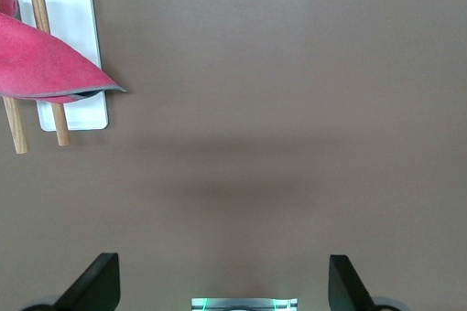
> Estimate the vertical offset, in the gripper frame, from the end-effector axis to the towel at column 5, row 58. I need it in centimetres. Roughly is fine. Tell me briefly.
12cm up.
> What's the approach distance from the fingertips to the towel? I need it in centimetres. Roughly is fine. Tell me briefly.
Around 25cm to go.
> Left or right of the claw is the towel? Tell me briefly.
Left, judging by the image.
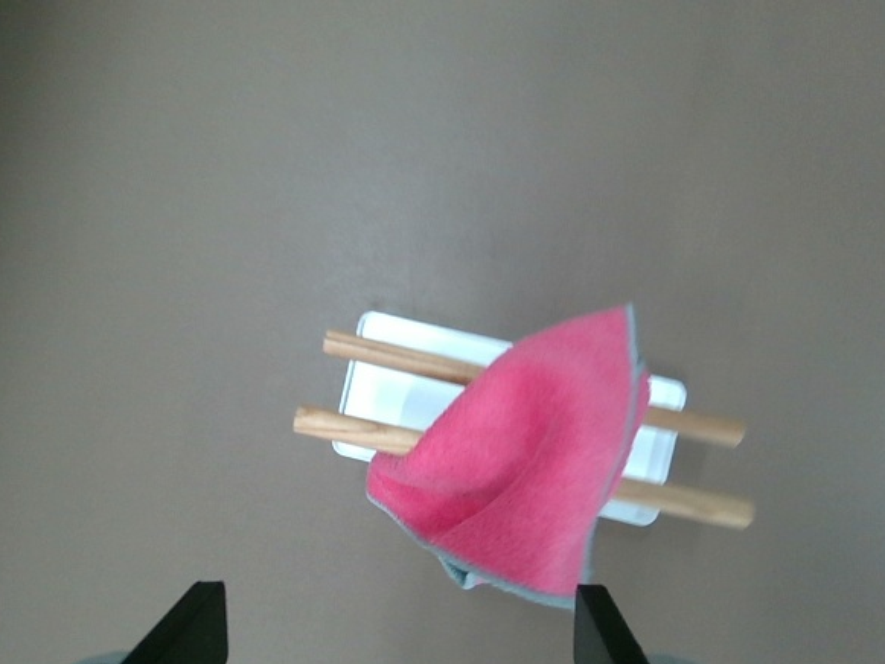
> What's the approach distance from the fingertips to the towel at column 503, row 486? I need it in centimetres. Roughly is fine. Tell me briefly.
Around 12cm to go.
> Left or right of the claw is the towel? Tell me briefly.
Right, judging by the image.
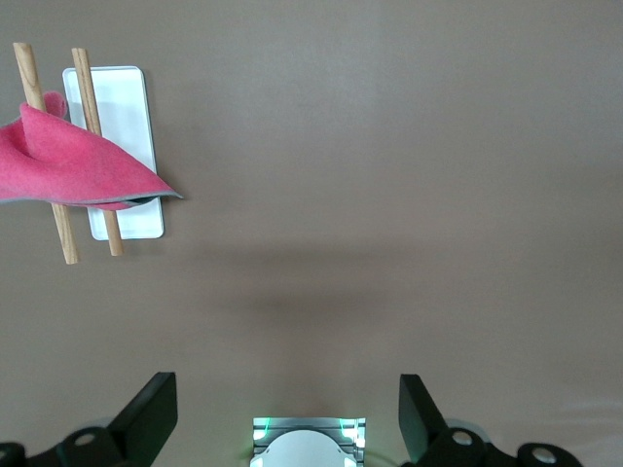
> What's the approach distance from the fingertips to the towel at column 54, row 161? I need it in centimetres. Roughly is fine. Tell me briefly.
Around 25cm to go.
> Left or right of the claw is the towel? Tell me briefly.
Left, judging by the image.
